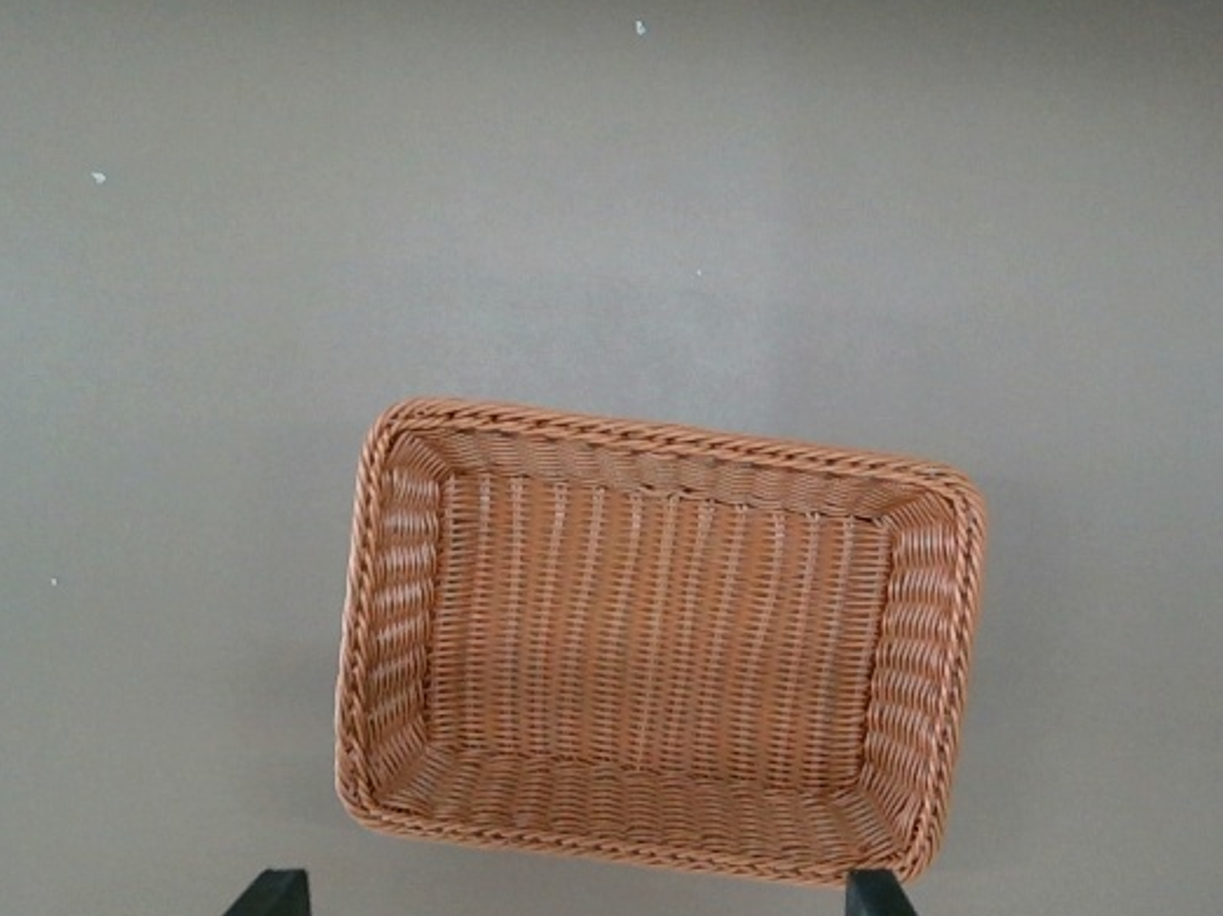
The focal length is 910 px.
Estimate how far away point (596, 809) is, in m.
0.531
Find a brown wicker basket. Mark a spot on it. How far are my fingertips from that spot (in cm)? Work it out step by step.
Where the fingertips would meet: at (580, 889), depth: about 16.4 cm
Brown wicker basket: at (647, 643), depth: about 55.8 cm
Forward = object depth - fingertip depth = 55.8 - 16.4 = 39.4 cm
Right of the fingertips: about 1.7 cm
Down from the fingertips: about -0.3 cm
Straight-line distance = sqrt(forward^2 + right^2 + down^2) = sqrt(39.4^2 + 1.7^2 + (-0.3)^2) = 39.4 cm
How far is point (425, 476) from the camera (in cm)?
53.0
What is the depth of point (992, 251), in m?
0.547
